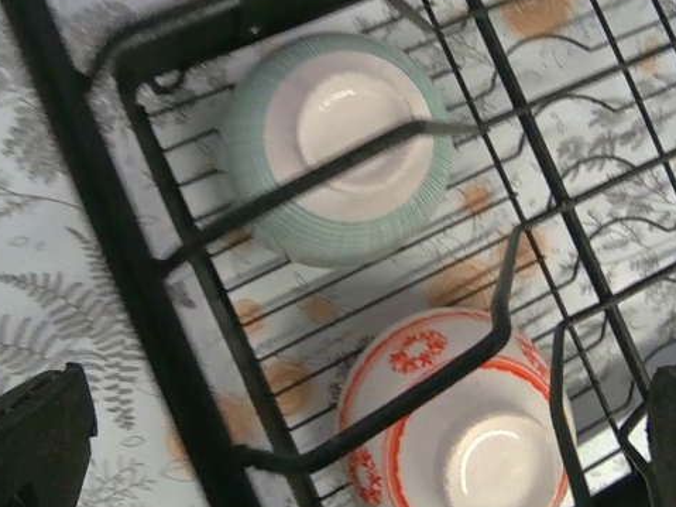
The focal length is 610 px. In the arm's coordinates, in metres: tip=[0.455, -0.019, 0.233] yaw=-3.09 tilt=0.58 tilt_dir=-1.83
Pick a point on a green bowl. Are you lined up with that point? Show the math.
Green bowl: pixel (325, 243)
Going straight down, the gripper lands at: (284, 295)
Gap right in the picture ~ 0.013 m
Gap up in the picture ~ 0.025 m
Picture right, in the arm's axes = (cos(yaw), sin(yaw)) = (cos(-3.09), sin(-3.09)) = (-0.999, -0.052)
Picture up, in the arm's axes = (-sin(yaw), cos(yaw)) = (0.052, -0.999)
Move = gap right * picture right + gap up * picture up = 0.013 * (-0.999, -0.052) + 0.025 * (0.052, -0.999) = (-0.012, -0.026) m
Goal = tip + move = (0.455, -0.019) + (-0.012, -0.026) = (0.443, -0.045) m
Distance to move = sqrt((-0.012)**2 + (-0.026)**2) = 0.029 m
Lined up (within 0.02 m)? 0.029 >= 0.02, so no
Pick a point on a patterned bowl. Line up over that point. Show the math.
Patterned bowl: pixel (338, 88)
Going straight down, the gripper lands at: (284, 295)
Gap right in the picture ~ 0.015 m
Gap up in the picture ~ 0.085 m
Picture right, in the arm's axes = (cos(yaw), sin(yaw)) = (cos(-3.09), sin(-3.09)) = (-0.999, -0.052)
Picture up, in the arm's axes = (-sin(yaw), cos(yaw)) = (0.052, -0.999)
Move = gap right * picture right + gap up * picture up = 0.015 * (-0.999, -0.052) + 0.085 * (0.052, -0.999) = (-0.011, -0.086) m
Goal = tip + move = (0.455, -0.019) + (-0.011, -0.086) = (0.444, -0.105) m
Distance to move = sqrt((-0.011)**2 + (-0.086)**2) = 0.087 m
Lined up to begin with (within 0.02 m)? 0.087 >= 0.02, so no
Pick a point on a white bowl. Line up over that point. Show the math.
White bowl: pixel (463, 462)
Going straight down, the gripper lands at: (284, 295)
Gap right in the picture ~ 0.063 m
Gap up in the picture ~ -0.059 m
Picture right, in the arm's axes = (cos(yaw), sin(yaw)) = (cos(-3.09), sin(-3.09)) = (-0.999, -0.052)
Picture up, in the arm's axes = (-sin(yaw), cos(yaw)) = (0.052, -0.999)
Move = gap right * picture right + gap up * picture up = 0.063 * (-0.999, -0.052) + (-0.059) * (0.052, -0.999) = (-0.066, 0.056) m
Goal = tip + move = (0.455, -0.019) + (-0.066, 0.056) = (0.389, 0.037) m
Distance to move = sqrt((-0.066)**2 + 0.056**2) = 0.087 m
Lined up to begin with (within 0.02 m)? 0.087 >= 0.02, so no
